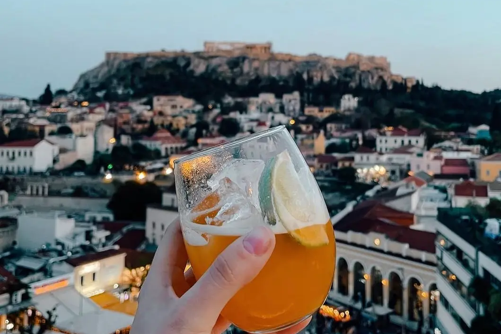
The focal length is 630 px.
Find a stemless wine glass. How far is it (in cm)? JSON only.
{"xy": [255, 203], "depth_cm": 34.9}
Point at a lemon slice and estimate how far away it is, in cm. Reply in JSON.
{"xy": [288, 202], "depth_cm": 34.8}
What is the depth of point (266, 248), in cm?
33.7
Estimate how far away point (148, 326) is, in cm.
38.0
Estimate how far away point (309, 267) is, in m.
0.356
